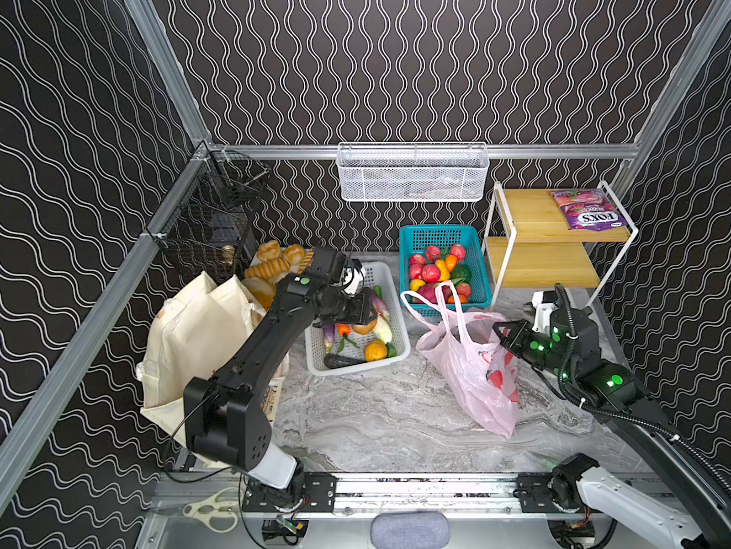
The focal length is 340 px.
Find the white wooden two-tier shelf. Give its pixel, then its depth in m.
(536, 238), 0.805 m
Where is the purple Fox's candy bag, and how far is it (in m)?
(591, 208), 0.822 m
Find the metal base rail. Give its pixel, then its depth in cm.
(484, 493), 76.9 cm
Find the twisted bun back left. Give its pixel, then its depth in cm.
(267, 250), 118.1 cm
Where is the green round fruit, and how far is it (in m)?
(460, 272), 1.095 m
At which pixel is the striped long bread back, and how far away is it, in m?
(265, 269), 1.132 m
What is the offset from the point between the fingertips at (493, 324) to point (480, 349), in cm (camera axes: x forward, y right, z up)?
-3.7, -3.7, -4.8
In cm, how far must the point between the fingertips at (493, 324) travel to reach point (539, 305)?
10.8
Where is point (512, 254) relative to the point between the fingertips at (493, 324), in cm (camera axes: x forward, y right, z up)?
9.1, 7.1, 16.1
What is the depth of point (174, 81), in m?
0.797
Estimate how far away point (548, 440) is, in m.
0.835
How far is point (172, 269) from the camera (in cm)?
77.8
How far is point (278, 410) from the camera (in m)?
0.882
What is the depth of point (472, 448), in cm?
82.3
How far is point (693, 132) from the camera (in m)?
0.780
